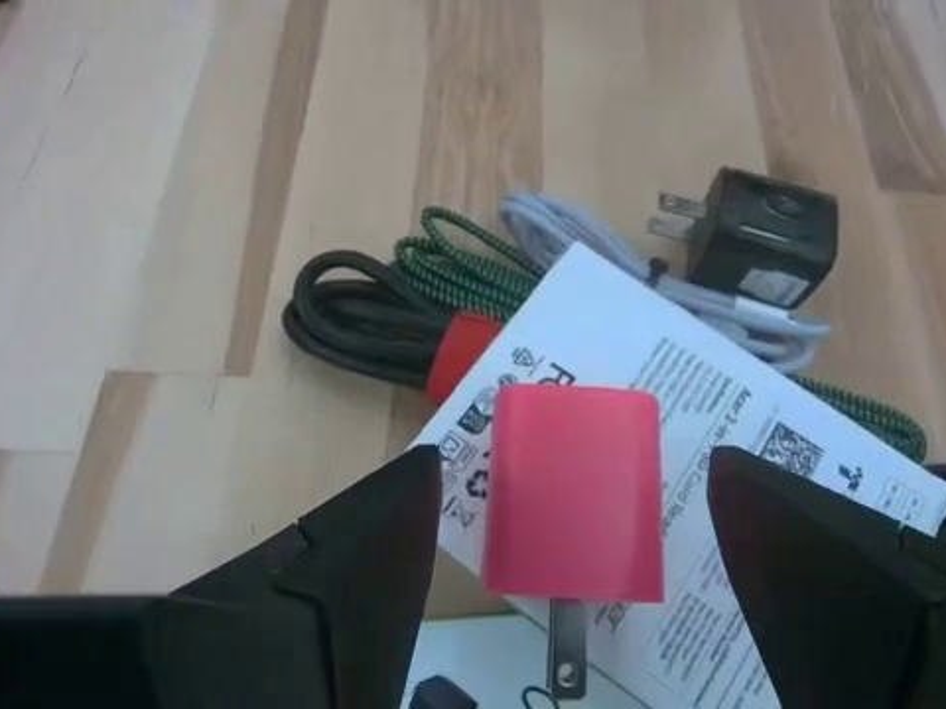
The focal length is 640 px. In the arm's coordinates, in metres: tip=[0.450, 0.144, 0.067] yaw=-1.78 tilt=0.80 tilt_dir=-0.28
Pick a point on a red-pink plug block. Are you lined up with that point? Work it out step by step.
Red-pink plug block: at (574, 495)
Where the gripper would land if lowered vertically: (574, 476)
Gap right in the image ≈ 0.000 m
Gap up in the image ≈ -0.003 m
Image right, in the arm's axes = (cos(yaw), sin(yaw)) = (cos(-1.78), sin(-1.78)) = (-0.208, -0.978)
Image up, in the arm's axes = (-sin(yaw), cos(yaw)) = (0.978, -0.208)
Move = gap right * image right + gap up * image up = 0.000 * (-0.208, -0.978) + (-0.003) * (0.978, -0.208) = (-0.003, 0.001) m
Goal = tip + move = (0.450, 0.144) + (-0.003, 0.001) = (0.447, 0.145) m
Length of the move = sqrt((-0.003)^2 + 0.001^2) = 0.003 m
Lined up (within 0.02 m)? 0.003 < 0.02, so yes
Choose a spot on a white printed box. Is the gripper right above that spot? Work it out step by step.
White printed box: at (722, 422)
Where the gripper would land if lowered vertically: (574, 476)
Gap right in the image ≈ 0.042 m
Gap up in the image ≈ 0.022 m
Image right, in the arm's axes = (cos(yaw), sin(yaw)) = (cos(-1.78), sin(-1.78)) = (-0.208, -0.978)
Image up, in the arm's axes = (-sin(yaw), cos(yaw)) = (0.978, -0.208)
Move = gap right * image right + gap up * image up = 0.042 * (-0.208, -0.978) + 0.022 * (0.978, -0.208) = (0.013, -0.046) m
Goal = tip + move = (0.450, 0.144) + (0.013, -0.046) = (0.463, 0.098) m
Length of the move = sqrt(0.013^2 + (-0.046)^2) = 0.048 m
Lined up (within 0.02 m)? 0.048 >= 0.02, so no
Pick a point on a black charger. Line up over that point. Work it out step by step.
Black charger: at (765, 235)
Where the gripper would land if lowered vertically: (574, 476)
Gap right in the image ≈ 0.068 m
Gap up in the image ≈ 0.087 m
Image right, in the arm's axes = (cos(yaw), sin(yaw)) = (cos(-1.78), sin(-1.78)) = (-0.208, -0.978)
Image up, in the arm's axes = (-sin(yaw), cos(yaw)) = (0.978, -0.208)
Move = gap right * image right + gap up * image up = 0.068 * (-0.208, -0.978) + 0.087 * (0.978, -0.208) = (0.071, -0.085) m
Goal = tip + move = (0.450, 0.144) + (0.071, -0.085) = (0.521, 0.059) m
Length of the move = sqrt(0.071^2 + (-0.085)^2) = 0.111 m
Already lined up (within 0.02 m)? 0.111 >= 0.02, so no
